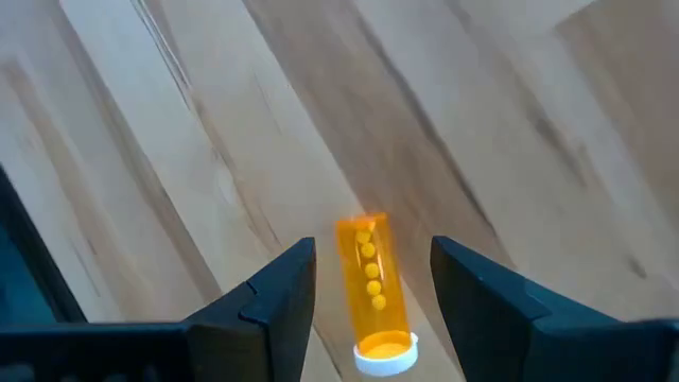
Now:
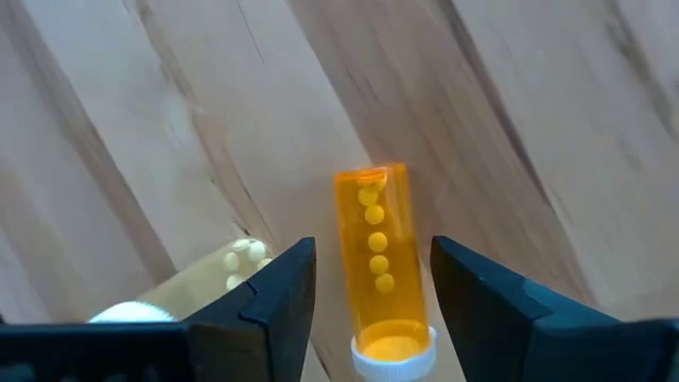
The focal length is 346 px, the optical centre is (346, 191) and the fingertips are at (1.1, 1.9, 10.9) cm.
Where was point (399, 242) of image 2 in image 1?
[387, 270]
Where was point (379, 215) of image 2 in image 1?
[371, 251]
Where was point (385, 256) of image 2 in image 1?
[378, 281]
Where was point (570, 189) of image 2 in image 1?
[513, 227]
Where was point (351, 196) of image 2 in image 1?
[350, 237]
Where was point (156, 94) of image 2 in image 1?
[209, 168]
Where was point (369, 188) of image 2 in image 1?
[364, 230]
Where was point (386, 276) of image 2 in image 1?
[380, 296]
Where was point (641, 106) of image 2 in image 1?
[558, 167]
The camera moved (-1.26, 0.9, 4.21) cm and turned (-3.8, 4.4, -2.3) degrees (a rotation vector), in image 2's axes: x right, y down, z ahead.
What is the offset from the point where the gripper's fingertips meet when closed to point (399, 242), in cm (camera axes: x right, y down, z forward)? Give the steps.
In image 1: (387, 270)
Lens distortion: small
Corrected for the turn = (387, 270) rotated by (3.8, -4.4, 2.3) degrees = (357, 247)
Disparity in x = 357 - 399 = -42 px
Pixels from centre = 357 - 346 = 11 px
Depth = (focal length * move right - pixels from centre * move ahead) / disparity = (346 * (-1.26) - 11 * 4.21) / (-42) = (-435.96 - 46.31) / (-42) = -482.27 / (-42) = 11.5 cm
Right of the camera = (x - centre x) * depth / focal length = (399 - 346) * 11.5 / 346 = 1.8 cm
Down from the camera = (y - centre y) * depth / focal length = (242 - 191) * 11.5 / 346 = 1.7 cm
Offset = (right, down, depth) - fingertips = (1.8, 1.7, 11.5) - (1.1, 1.9, 10.9) = (0.7, -0.2, 0.6) cm
Between the fingers? maybe
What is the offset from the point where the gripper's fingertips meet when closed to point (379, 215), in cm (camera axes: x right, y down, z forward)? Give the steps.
In image 1: (371, 251)
Lens distortion: small
Corrected for the turn = (371, 251) rotated by (3.8, -4.4, 2.3) degrees = (342, 228)
Disparity in x = 342 - 379 = -37 px
Pixels from centre = 342 - 346 = -4 px
Depth = (focal length * move right - pixels from centre * move ahead) / disparity = (346 * (-1.26) - (-4) * 4.21) / (-37) = (-435.96 - (-16.84)) / (-37) = -419.12 / (-37) = 11.3 cm
Right of the camera = (x - centre x) * depth / focal length = (379 - 346) * 11.3 / 346 = 1.1 cm
Down from the camera = (y - centre y) * depth / focal length = (215 - 191) * 11.3 / 346 = 0.8 cm
Offset = (right, down, depth) - fingertips = (1.1, 0.8, 11.3) - (1.1, 1.9, 10.9) = (0.0, -1.1, 0.4) cm
Between the fingers? maybe
